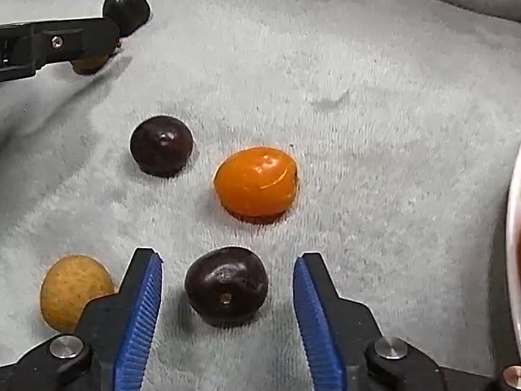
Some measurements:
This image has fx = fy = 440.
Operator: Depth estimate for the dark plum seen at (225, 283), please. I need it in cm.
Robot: Depth: 12.5 cm.
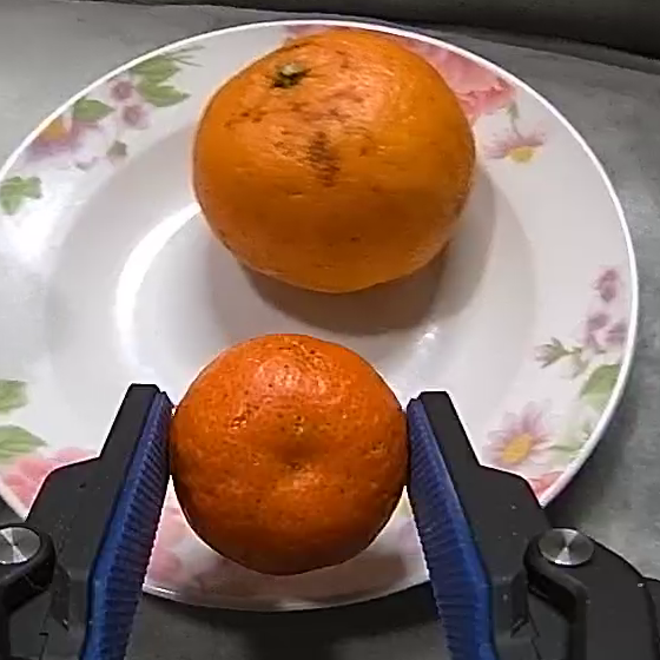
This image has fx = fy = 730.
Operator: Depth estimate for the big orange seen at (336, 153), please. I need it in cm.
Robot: Depth: 16.2 cm.
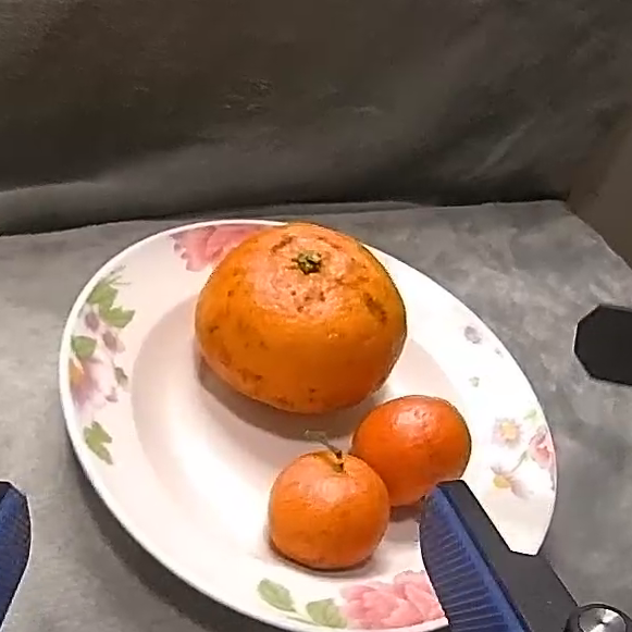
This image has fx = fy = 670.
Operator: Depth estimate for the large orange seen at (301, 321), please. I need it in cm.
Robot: Depth: 20.9 cm.
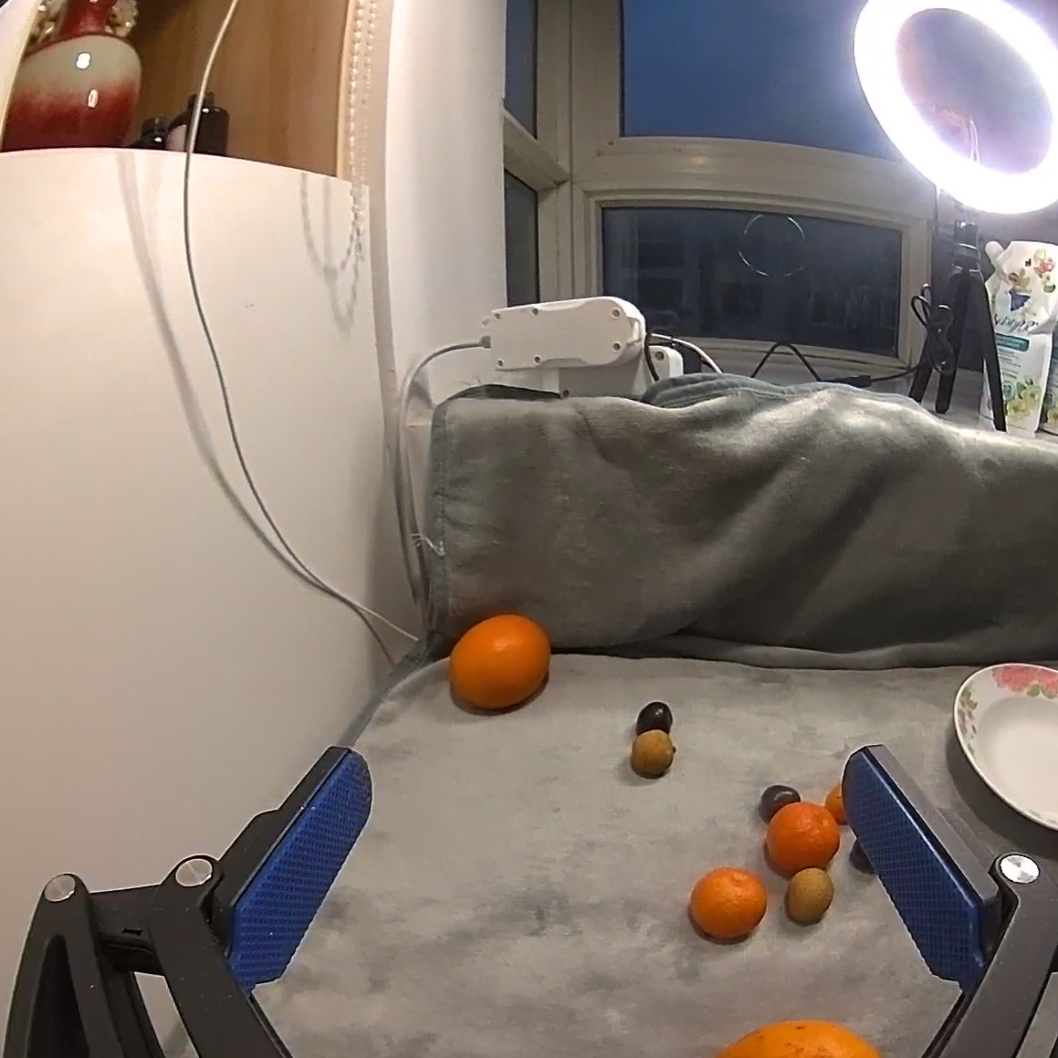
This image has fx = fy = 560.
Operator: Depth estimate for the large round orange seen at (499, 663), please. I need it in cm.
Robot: Depth: 37.9 cm.
